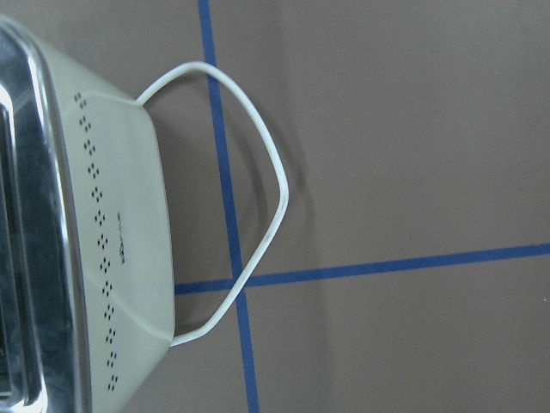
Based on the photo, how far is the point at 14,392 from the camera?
7.44 inches

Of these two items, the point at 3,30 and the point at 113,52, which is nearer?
the point at 3,30

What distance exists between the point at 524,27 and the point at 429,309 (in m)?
0.267

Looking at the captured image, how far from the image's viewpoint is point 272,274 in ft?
1.190

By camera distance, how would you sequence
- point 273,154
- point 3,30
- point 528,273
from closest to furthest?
1. point 3,30
2. point 273,154
3. point 528,273

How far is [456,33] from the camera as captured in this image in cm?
35.7

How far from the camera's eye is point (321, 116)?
359 mm

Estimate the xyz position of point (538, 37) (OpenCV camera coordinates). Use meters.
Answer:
(0.236, -0.153, 0.355)

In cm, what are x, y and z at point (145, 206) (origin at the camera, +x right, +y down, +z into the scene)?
(-9.5, -0.2, 29.3)

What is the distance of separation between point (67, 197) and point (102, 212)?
34 mm

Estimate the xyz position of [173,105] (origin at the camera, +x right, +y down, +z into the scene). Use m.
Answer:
(-0.092, -0.093, 0.362)

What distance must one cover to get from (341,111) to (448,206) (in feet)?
0.422

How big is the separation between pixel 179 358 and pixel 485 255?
0.293 meters

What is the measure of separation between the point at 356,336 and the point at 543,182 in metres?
0.218

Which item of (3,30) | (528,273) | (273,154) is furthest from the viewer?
(528,273)

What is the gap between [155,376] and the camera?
1.202ft

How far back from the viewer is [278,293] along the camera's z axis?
363 millimetres

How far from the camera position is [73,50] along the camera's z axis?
0.360m

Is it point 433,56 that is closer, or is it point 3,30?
point 3,30

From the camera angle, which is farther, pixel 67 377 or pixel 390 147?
pixel 390 147

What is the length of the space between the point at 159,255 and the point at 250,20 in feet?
0.727

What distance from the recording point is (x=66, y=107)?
0.198m

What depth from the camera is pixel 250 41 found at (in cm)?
35.9
